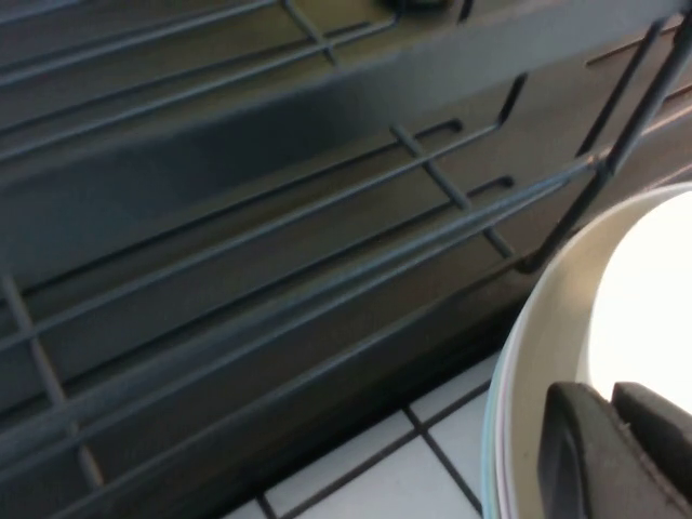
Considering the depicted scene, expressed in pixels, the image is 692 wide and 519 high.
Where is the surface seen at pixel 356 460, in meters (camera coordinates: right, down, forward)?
(0.002, 0.054, 0.184)

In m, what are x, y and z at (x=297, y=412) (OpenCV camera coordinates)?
(-0.014, 0.042, 0.188)

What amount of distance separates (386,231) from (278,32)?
11.0 cm

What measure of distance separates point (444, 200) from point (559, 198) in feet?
0.144

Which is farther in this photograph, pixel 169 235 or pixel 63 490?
pixel 169 235

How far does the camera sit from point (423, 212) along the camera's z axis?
9.42 inches

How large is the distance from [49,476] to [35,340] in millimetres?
40

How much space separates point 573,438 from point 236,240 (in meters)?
0.142

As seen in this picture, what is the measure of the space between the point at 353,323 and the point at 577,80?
168 millimetres

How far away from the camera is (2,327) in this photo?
19.1cm

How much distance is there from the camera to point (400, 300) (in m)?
0.216

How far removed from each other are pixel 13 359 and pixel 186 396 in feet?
0.163

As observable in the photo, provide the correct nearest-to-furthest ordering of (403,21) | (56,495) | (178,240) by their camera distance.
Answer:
(56,495)
(178,240)
(403,21)

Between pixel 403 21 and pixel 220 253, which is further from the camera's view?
pixel 403 21

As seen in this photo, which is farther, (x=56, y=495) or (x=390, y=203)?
(x=390, y=203)

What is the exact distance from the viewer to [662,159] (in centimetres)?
26.4

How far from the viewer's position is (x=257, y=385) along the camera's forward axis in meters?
0.190

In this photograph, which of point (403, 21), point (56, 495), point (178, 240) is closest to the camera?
point (56, 495)

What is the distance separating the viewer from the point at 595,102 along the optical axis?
0.288m

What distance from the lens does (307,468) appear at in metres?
0.181

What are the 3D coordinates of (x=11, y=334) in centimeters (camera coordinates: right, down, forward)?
(-9.6, 2.0, 18.9)

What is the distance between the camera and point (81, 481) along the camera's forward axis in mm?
169

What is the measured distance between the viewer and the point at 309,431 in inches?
7.30
